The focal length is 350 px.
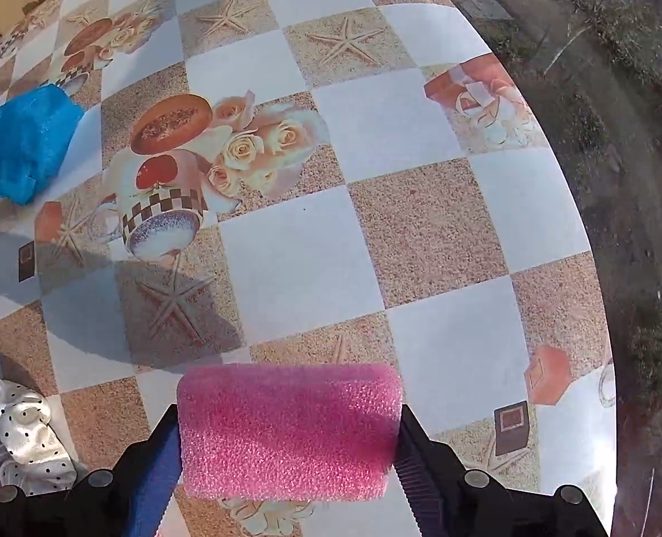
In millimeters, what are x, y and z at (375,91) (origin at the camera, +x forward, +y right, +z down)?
(176, 27, -100)

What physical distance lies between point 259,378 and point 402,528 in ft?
0.40

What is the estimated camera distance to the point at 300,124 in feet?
0.57

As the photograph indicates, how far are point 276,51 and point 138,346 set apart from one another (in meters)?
0.19

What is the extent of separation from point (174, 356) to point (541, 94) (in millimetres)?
271

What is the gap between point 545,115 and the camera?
0.566ft

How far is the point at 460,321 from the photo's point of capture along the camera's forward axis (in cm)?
15.5

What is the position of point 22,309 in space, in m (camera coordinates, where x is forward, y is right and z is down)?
(0.163, -0.205, 0.019)

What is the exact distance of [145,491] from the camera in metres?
0.06

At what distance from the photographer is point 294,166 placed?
0.17 meters

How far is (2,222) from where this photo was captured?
0.17 meters

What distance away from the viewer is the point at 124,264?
0.542ft

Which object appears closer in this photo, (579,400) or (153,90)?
(579,400)

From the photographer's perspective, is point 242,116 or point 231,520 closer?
point 231,520

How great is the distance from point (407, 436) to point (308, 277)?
3.53 inches

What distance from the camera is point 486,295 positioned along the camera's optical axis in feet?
0.51
